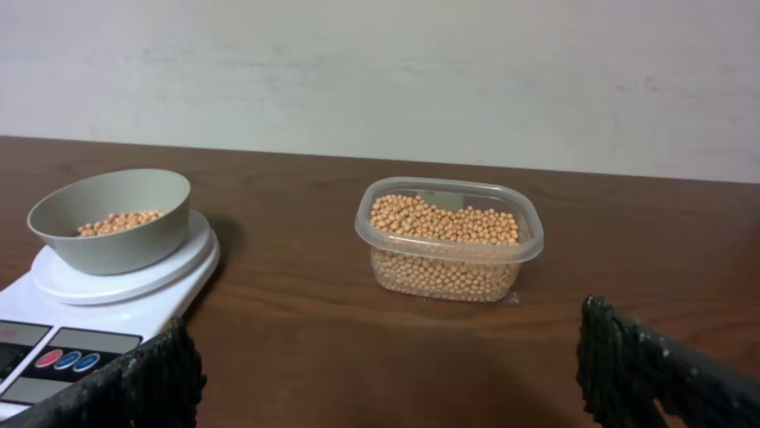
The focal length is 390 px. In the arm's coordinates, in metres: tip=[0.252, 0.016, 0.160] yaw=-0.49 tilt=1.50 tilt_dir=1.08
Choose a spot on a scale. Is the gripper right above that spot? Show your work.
Scale: at (77, 316)
Where the gripper would land: below the picture
Gap right in the picture ≈ -0.228 m
Gap up in the picture ≈ 0.154 m
Picture right, in the arm's axes = (cos(yaw), sin(yaw)) = (cos(-0.49), sin(-0.49)) = (0.882, -0.471)
Picture up, in the arm's axes = (-sin(yaw), cos(yaw)) = (0.471, 0.882)
Move = gap right × picture right + gap up × picture up = -0.228 × (0.882, -0.471) + 0.154 × (0.471, 0.882) = (-0.129, 0.243) m
Goal = tip + move = (0.252, 0.016) + (-0.129, 0.243) = (0.123, 0.259) m
Distance to move = √((-0.129)² + 0.243²) = 0.275 m
Lined up (within 0.02 m)? 0.275 ≥ 0.02, so no
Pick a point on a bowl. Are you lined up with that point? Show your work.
Bowl: at (127, 190)
Where the gripper would land: below the picture
Gap right in the picture ≈ -0.246 m
Gap up in the picture ≈ 0.274 m
Picture right, in the arm's axes = (cos(yaw), sin(yaw)) = (cos(-0.49), sin(-0.49)) = (0.882, -0.471)
Picture up, in the arm's axes = (-sin(yaw), cos(yaw)) = (0.471, 0.882)
Move = gap right × picture right + gap up × picture up = -0.246 × (0.882, -0.471) + 0.274 × (0.471, 0.882) = (-0.088, 0.358) m
Goal = tip + move = (0.252, 0.016) + (-0.088, 0.358) = (0.164, 0.374) m
Distance to move = √((-0.088)² + 0.358²) = 0.369 m
Lined up (within 0.02 m)? 0.369 ≥ 0.02, so no
